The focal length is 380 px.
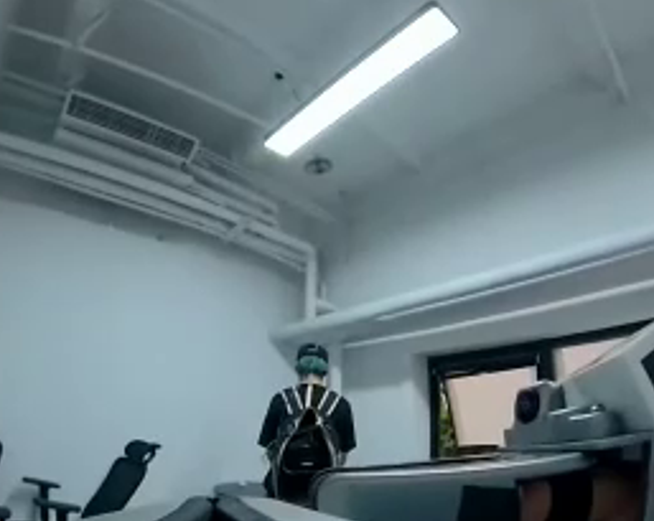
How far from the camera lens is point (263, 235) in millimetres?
3173

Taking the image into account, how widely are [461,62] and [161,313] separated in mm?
2810

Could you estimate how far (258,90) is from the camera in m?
2.648

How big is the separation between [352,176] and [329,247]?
716 millimetres

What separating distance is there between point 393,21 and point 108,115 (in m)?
1.824

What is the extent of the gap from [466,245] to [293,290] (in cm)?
178.7

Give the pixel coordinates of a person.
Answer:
[306,418]

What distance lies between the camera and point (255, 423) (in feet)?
10.195

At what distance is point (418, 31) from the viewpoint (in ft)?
5.508

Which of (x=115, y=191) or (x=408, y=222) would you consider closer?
(x=115, y=191)

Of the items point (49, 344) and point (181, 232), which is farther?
point (181, 232)

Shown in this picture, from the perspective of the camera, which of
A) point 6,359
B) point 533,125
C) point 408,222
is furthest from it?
point 408,222

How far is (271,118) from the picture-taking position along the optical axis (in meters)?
2.887

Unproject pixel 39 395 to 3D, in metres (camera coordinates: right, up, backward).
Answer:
(-1.802, -0.854, -1.861)

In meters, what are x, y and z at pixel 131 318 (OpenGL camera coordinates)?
(-1.435, -0.422, -2.533)

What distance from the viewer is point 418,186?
331.8cm

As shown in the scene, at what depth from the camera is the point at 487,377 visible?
2.942 metres

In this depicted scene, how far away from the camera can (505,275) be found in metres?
2.238
